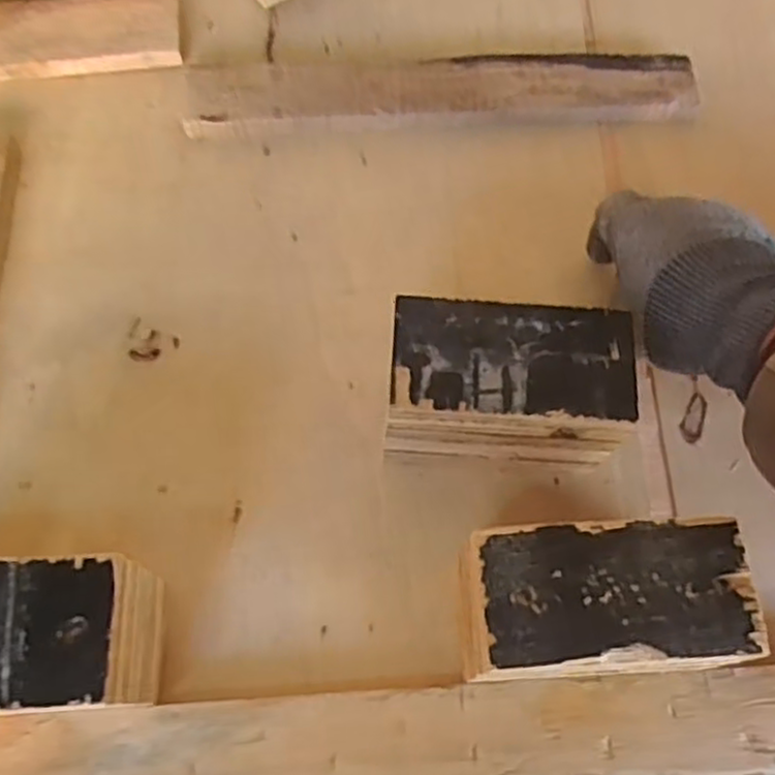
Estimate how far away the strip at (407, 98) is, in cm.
52.3
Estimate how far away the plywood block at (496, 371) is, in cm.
39.7
